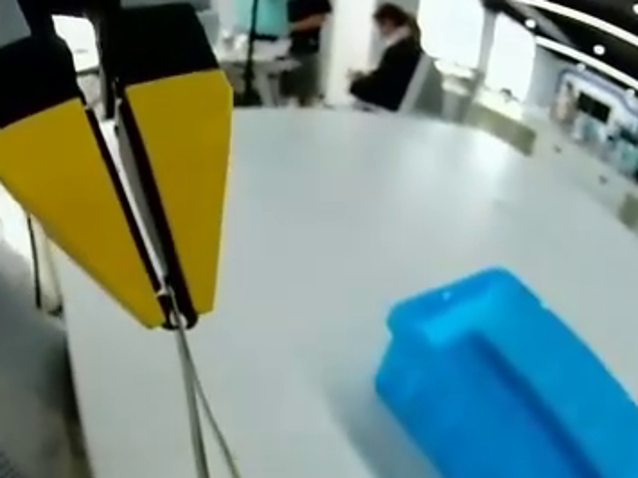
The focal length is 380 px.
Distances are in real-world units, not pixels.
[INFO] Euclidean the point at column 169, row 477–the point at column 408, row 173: 50.0 centimetres
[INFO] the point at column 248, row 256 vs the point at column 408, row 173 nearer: The point at column 248, row 256
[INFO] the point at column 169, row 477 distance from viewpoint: 13.3 centimetres
